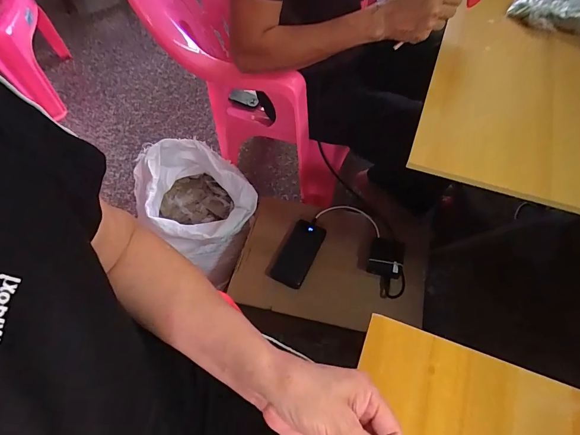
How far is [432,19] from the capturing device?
1.675 ft

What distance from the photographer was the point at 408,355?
0.369 metres

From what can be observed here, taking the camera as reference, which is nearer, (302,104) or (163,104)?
(302,104)

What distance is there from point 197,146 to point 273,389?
72.1cm

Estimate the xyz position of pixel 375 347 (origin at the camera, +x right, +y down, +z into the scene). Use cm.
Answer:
(9.4, 14.4, 37.5)

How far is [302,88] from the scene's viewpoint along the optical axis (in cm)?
63.8

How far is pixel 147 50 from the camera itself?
152.1cm

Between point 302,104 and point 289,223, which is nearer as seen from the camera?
point 302,104

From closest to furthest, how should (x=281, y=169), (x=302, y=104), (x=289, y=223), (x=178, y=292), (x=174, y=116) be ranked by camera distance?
1. (x=178, y=292)
2. (x=302, y=104)
3. (x=289, y=223)
4. (x=281, y=169)
5. (x=174, y=116)

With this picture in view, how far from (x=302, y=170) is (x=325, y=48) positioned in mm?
350

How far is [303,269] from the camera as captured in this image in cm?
75.1

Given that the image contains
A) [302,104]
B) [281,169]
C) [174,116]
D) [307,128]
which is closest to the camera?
[302,104]

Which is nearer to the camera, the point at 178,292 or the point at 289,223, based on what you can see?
the point at 178,292

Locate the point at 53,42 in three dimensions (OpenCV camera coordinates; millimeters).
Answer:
(-1054, -779, 1512)

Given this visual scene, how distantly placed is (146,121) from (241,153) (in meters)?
0.405

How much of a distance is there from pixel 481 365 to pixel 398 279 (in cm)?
37.7

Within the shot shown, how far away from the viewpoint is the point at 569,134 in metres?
0.521

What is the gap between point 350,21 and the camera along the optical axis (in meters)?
0.533

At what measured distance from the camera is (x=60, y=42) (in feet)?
4.993

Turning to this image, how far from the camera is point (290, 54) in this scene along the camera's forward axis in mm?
562

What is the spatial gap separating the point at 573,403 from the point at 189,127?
1257 millimetres

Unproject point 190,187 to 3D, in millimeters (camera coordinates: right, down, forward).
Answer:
(-301, -90, 1022)

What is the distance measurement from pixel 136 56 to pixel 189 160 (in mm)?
940
